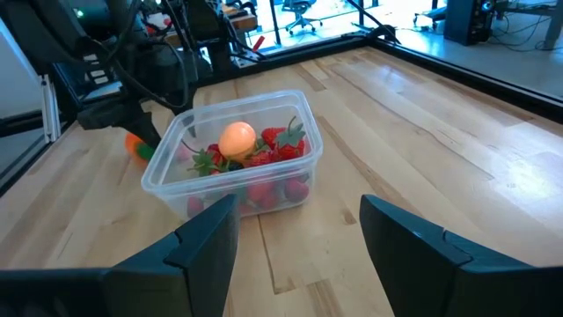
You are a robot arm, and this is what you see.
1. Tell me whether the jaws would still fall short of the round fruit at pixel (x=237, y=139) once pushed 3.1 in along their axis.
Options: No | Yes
Yes
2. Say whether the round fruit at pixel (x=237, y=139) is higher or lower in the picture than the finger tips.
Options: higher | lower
higher
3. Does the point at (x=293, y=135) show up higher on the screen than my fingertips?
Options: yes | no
yes
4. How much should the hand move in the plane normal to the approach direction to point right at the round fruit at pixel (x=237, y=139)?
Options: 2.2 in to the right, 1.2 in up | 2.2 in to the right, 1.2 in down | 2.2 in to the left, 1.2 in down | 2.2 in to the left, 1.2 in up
2.2 in to the left, 1.2 in down
